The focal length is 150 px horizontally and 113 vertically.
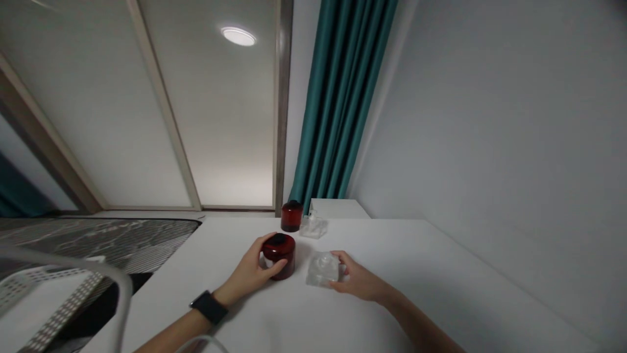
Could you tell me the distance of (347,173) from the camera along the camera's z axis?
1.275 metres

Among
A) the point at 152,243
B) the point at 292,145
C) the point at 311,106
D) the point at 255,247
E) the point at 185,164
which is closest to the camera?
the point at 255,247

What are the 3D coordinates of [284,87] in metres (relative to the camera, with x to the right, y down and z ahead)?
(-0.186, -0.786, 0.998)

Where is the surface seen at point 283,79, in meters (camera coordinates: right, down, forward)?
(-0.189, -0.836, 0.974)

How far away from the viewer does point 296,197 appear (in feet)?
4.547

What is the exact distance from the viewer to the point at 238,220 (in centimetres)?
172.1

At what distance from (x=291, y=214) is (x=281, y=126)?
0.918 m

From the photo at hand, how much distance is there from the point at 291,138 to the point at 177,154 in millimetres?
1030

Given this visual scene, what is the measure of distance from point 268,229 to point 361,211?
3.267 ft

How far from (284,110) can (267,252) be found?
3.678ft

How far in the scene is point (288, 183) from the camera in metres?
1.407

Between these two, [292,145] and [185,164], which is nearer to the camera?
[292,145]

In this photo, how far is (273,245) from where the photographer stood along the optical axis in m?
0.346

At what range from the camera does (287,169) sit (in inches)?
51.85

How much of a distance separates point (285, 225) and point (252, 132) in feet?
4.680

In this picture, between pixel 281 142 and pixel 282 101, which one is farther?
pixel 281 142

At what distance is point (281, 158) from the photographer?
4.192 ft

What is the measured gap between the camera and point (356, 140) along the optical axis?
112.3 cm

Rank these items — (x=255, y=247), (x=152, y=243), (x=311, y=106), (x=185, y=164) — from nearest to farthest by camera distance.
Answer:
(x=255, y=247), (x=152, y=243), (x=311, y=106), (x=185, y=164)

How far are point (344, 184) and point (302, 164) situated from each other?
43.5cm

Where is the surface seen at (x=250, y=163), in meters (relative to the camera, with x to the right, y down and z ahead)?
(-0.721, -0.229, 1.766)

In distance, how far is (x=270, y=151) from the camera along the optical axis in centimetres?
174.9

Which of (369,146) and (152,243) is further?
(369,146)
